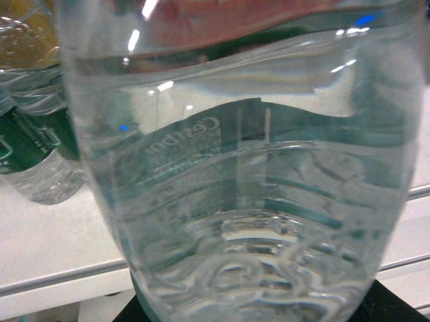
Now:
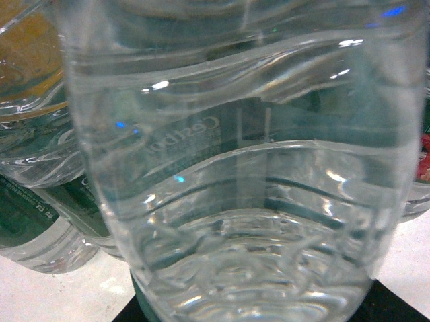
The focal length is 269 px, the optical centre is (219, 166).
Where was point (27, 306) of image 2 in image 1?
[25, 229]
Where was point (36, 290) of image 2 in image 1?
[31, 219]
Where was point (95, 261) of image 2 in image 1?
[74, 198]
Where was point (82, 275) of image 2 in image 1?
[65, 207]
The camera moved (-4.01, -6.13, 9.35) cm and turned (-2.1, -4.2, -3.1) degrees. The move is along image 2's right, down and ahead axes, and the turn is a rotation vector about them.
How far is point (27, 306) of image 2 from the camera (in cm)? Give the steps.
In image 1: (25, 229)
Lens distortion: small
Corrected for the turn = (25, 229) rotated by (2.1, 4.2, 3.1) degrees = (52, 206)
Disparity in y = 206 − 306 = -100 px
Pixels from centre = 206 − 166 = 40 px
Depth = (focal length × move down − pixels from centre × move ahead) / disparity = (269 × (-6.13) − 40 × 9.35) / (-100) = (-1648.97 − 374) / (-100) = -2022.97 / (-100) = 20.2 cm
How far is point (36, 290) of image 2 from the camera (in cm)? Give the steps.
In image 1: (31, 219)
Lens distortion: small
Corrected for the turn = (31, 219) rotated by (2.1, 4.2, 3.1) degrees = (58, 197)
Disparity in y = 197 − 290 = -93 px
Pixels from centre = 197 − 166 = 31 px
Depth = (focal length × move down − pixels from centre × move ahead) / disparity = (269 × (-6.13) − 31 × 9.35) / (-93) = (-1648.97 − 289.85) / (-93) = -1938.82 / (-93) = 20.8 cm
